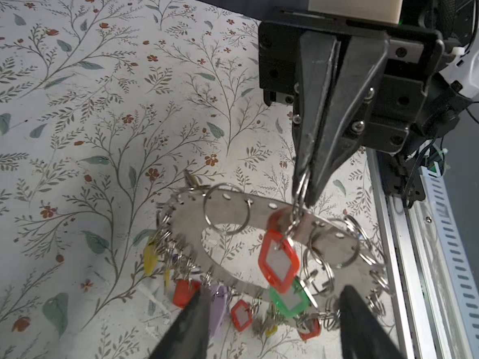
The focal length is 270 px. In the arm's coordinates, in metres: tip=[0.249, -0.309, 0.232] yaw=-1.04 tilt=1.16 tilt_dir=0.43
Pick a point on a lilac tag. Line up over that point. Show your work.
Lilac tag: at (217, 321)
Where the gripper would land: (219, 357)
Error right in the picture ≈ -0.006 m
Error up in the picture ≈ 0.025 m
Picture right, in the arm's axes = (cos(yaw), sin(yaw)) = (cos(-1.04), sin(-1.04)) = (0.506, -0.862)
Picture up, in the arm's axes = (-sin(yaw), cos(yaw)) = (0.862, 0.506)
Move = error right × picture right + error up × picture up = -0.006 × (0.506, -0.862) + 0.025 × (0.862, 0.506) = (0.019, 0.018) m
Target = tip + move = (0.249, -0.309) + (0.019, 0.018) = (0.268, -0.291) m
Length of the move = √(0.019² + 0.018²) = 0.026 m
Lined up already (within 0.02 m)? 0.026 ≥ 0.02, so no
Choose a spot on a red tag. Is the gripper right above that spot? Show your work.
Red tag: at (241, 316)
Where the gripper would land: (219, 357)
Error right in the picture ≈ 0.019 m
Error up in the picture ≈ 0.032 m
Picture right, in the arm's axes = (cos(yaw), sin(yaw)) = (cos(-1.04), sin(-1.04)) = (0.506, -0.862)
Picture up, in the arm's axes = (-sin(yaw), cos(yaw)) = (0.862, 0.506)
Move = error right × picture right + error up × picture up = 0.019 × (0.506, -0.862) + 0.032 × (0.862, 0.506) = (0.037, 0.000) m
Target = tip + move = (0.249, -0.309) + (0.037, 0.000) = (0.286, -0.309) m
Length of the move = √(0.037² + 0.000²) = 0.037 m
Lined up (within 0.02 m)? 0.037 ≥ 0.02, so no
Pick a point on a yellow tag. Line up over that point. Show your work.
Yellow tag: at (149, 270)
Where the gripper would land: (219, 357)
Error right in the picture ≈ -0.078 m
Error up in the picture ≈ 0.064 m
Picture right, in the arm's axes = (cos(yaw), sin(yaw)) = (cos(-1.04), sin(-1.04)) = (0.506, -0.862)
Picture up, in the arm's axes = (-sin(yaw), cos(yaw)) = (0.862, 0.506)
Move = error right × picture right + error up × picture up = -0.078 × (0.506, -0.862) + 0.064 × (0.862, 0.506) = (0.016, 0.100) m
Target = tip + move = (0.249, -0.309) + (0.016, 0.100) = (0.265, -0.209) m
Length of the move = √(0.016² + 0.100²) = 0.101 m
Lined up already (within 0.02 m)? 0.101 ≥ 0.02, so no
